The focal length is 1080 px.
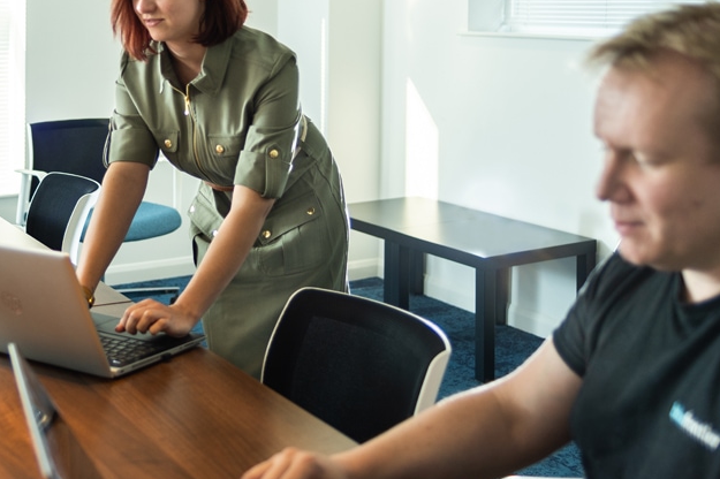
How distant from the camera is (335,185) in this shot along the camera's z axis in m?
2.64

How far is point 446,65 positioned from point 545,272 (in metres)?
1.08

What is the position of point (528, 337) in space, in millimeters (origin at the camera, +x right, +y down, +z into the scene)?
(722, 423, 4660)

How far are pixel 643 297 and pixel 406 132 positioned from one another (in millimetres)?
4012

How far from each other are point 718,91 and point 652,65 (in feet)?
0.25

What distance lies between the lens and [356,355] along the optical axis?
188cm

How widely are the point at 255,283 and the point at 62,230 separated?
0.99 metres

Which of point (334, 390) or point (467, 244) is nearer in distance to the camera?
point (334, 390)

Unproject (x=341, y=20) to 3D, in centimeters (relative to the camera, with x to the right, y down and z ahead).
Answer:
(-9, -107, 524)

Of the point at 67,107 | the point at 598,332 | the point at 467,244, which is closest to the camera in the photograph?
the point at 598,332

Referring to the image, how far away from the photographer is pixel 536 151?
4.54 meters

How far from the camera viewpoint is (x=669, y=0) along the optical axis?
402 centimetres

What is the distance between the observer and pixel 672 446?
47.9 inches

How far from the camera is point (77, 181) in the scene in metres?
3.31

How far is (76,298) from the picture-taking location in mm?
1674

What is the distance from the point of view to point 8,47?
198 inches

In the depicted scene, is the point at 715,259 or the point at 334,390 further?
the point at 334,390

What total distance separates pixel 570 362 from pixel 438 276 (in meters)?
3.82

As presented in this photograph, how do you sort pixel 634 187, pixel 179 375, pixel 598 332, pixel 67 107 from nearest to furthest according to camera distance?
pixel 634 187, pixel 598 332, pixel 179 375, pixel 67 107

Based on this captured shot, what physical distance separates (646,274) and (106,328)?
3.50 feet

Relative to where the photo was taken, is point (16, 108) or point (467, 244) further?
point (16, 108)

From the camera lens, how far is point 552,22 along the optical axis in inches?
182

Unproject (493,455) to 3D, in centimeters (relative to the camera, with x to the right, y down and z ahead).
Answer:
(18, 29, 145)
